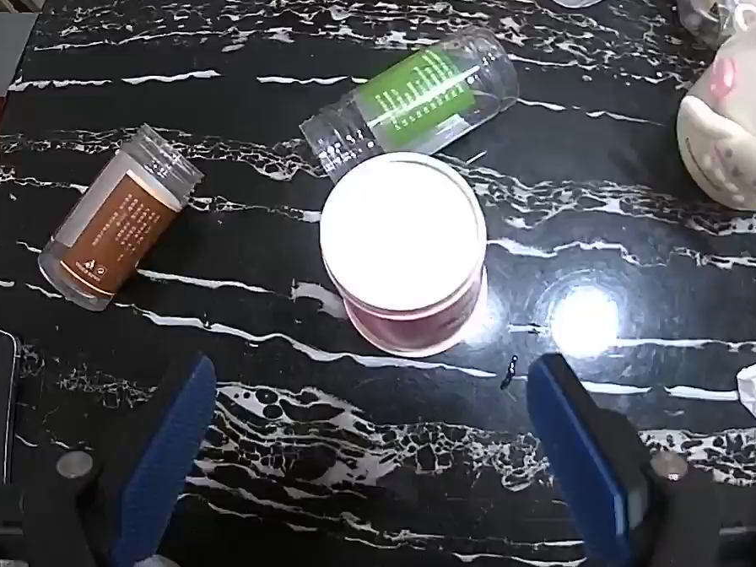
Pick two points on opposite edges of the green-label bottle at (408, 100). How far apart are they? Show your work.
Actual size ≈ 5.6 cm
Edges: (389, 69), (438, 150)
Apparent size = sqrt((438 - 389)^2 + (150 - 69)^2) = 95 px
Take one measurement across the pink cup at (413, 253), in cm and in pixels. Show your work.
Actual size ≈ 5.9 cm
Edges: (321, 253), (485, 253)
Apparent size = 485 - 321 = 164 px
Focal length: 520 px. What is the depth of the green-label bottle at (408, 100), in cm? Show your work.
Depth = focal length * actual size / apparent size = 520 * 5.6 / 95 = 30.7 cm
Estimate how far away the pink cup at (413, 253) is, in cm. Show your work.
Depth = focal length * actual size / apparent size = 520 * 5.9 / 164 = 18.7 cm
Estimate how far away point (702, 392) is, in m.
0.272
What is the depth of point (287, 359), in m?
0.313
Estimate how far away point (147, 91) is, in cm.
38.3
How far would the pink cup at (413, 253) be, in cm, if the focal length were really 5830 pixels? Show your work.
Depth = focal length * actual size / apparent size = 5830 * 5.9 / 164 = 209.7 cm
